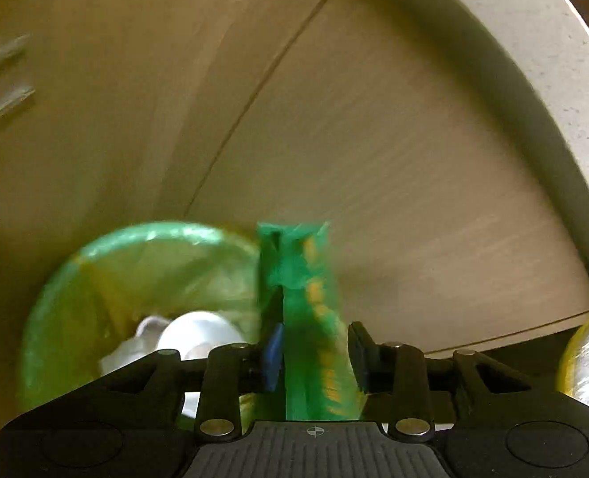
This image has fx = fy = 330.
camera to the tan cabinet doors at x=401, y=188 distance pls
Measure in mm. 223
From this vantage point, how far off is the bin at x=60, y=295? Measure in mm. 251
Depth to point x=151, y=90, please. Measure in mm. 184
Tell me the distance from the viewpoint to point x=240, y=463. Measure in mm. 49
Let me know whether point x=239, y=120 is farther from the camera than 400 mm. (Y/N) N
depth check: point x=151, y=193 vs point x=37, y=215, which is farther point x=151, y=193
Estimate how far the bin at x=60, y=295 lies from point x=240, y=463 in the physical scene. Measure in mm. 292
